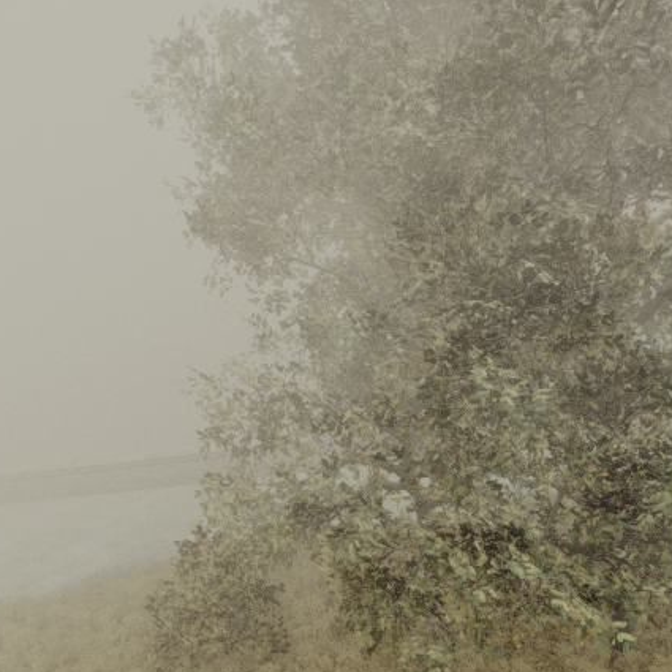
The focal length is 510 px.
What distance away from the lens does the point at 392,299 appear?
36.6ft

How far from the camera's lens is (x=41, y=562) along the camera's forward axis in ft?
60.8

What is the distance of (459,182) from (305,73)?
297cm

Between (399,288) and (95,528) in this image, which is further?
(95,528)

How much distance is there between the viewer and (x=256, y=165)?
10.4m

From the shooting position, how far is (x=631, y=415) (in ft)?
25.5

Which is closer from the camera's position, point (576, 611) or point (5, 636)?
point (576, 611)

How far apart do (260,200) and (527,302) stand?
596 centimetres

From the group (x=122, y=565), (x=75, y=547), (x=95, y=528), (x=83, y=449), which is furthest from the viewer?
(x=83, y=449)

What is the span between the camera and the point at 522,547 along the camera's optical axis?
7.22 m

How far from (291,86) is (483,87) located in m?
4.74

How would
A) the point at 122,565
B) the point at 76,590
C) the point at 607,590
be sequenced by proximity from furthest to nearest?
the point at 122,565, the point at 76,590, the point at 607,590

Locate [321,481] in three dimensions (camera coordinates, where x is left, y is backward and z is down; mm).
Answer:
(339, -10501, 3153)

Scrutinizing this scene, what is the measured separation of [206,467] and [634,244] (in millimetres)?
27556

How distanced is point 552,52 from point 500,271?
2.68m

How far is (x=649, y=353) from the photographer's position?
8.46m

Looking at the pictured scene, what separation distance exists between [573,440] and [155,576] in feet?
45.1

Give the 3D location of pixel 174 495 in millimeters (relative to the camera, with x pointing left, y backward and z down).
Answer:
(9138, -26735, 9065)

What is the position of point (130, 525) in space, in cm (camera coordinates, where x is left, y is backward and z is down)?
(980, -2214, 905)

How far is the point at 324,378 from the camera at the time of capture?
15.9 metres

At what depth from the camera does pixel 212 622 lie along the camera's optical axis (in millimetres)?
9878

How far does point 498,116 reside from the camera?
7769 millimetres

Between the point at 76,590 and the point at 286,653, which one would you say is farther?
the point at 76,590
